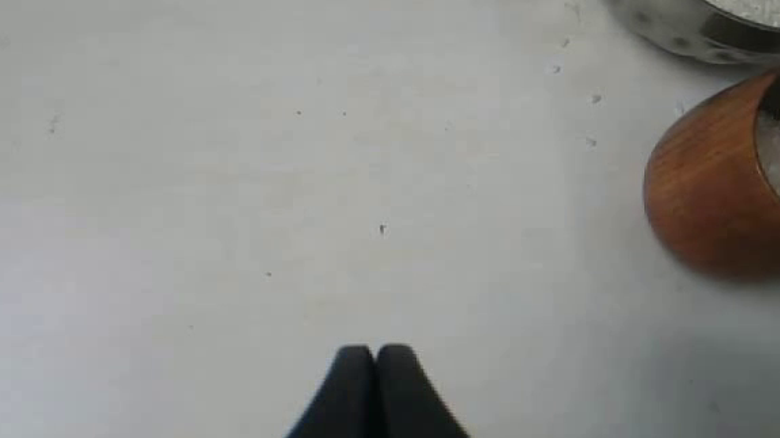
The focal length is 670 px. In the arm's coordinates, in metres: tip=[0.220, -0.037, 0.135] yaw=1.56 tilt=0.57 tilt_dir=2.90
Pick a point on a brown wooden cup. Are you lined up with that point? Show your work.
Brown wooden cup: at (716, 212)
Going straight down, the gripper lands at: (316, 373)
Error right in the picture ≈ 0.131 m
Error up in the picture ≈ 0.055 m
Picture right, in the arm's axes = (cos(yaw), sin(yaw)) = (cos(1.56), sin(1.56)) = (0.011, 1.000)
Picture up, in the arm's axes = (-sin(yaw), cos(yaw)) = (-1.000, 0.011)
Move = error right × picture right + error up × picture up = 0.131 × (0.011, 1.000) + 0.055 × (-1.000, 0.011) = (-0.054, 0.132) m
Goal = tip + move = (0.220, -0.037) + (-0.054, 0.132) = (0.166, 0.095) m
Length of the move = √((-0.054)² + 0.132²) = 0.143 m
Lined up (within 0.02 m)? 0.143 ≥ 0.02, so no
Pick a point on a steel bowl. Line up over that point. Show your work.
Steel bowl: at (662, 11)
Going straight down, the gripper lands at: (316, 373)
Error right in the picture ≈ 0.125 m
Error up in the picture ≈ 0.135 m
Picture right, in the arm's axes = (cos(yaw), sin(yaw)) = (cos(1.56), sin(1.56)) = (0.011, 1.000)
Picture up, in the arm's axes = (-sin(yaw), cos(yaw)) = (-1.000, 0.011)
Move = error right × picture right + error up × picture up = 0.125 × (0.011, 1.000) + 0.135 × (-1.000, 0.011) = (-0.134, 0.126) m
Goal = tip + move = (0.220, -0.037) + (-0.134, 0.126) = (0.086, 0.089) m
Length of the move = √((-0.134)² + 0.126²) = 0.184 m
Lined up before the move (within 0.02 m)? 0.184 ≥ 0.02, so no
